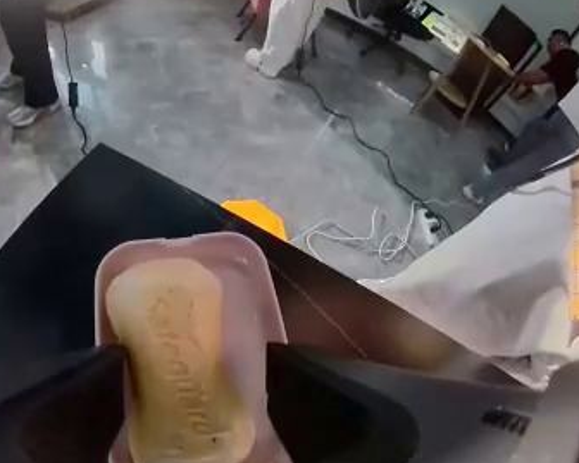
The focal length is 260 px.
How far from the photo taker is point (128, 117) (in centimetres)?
104.5

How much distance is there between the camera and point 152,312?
0.079 m

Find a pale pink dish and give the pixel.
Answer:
(252, 281)

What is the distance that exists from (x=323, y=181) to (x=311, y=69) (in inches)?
43.37

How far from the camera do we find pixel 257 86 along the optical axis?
150.1cm

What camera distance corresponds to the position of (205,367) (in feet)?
0.264

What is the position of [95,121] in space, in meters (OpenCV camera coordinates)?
(-0.906, -0.553, 0.959)

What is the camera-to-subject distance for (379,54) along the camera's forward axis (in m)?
2.553

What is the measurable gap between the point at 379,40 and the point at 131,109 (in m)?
2.879

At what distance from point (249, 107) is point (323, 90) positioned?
2.100ft

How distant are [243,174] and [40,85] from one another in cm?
106.1

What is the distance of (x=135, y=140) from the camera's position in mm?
1005

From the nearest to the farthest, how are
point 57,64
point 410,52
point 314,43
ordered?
1. point 57,64
2. point 314,43
3. point 410,52

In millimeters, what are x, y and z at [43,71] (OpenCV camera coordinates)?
(-1017, -732, 682)

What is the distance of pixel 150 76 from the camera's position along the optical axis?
4.047 feet

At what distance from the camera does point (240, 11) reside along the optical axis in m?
2.027

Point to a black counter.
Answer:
(31,291)

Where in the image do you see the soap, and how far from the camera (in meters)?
(169,360), 0.076 meters

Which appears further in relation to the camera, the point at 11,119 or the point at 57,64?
the point at 57,64

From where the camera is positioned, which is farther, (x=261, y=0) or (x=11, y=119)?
(x=261, y=0)
